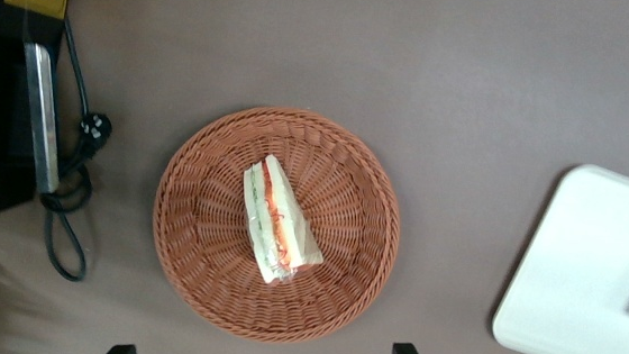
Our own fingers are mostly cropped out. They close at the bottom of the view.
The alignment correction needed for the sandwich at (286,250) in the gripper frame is 0.9 in left and 1.8 in down.
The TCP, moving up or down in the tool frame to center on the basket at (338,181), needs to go 0.7 in up.
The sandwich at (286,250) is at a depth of 18.3 in.
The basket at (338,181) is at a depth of 21.6 in.
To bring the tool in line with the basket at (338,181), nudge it right.
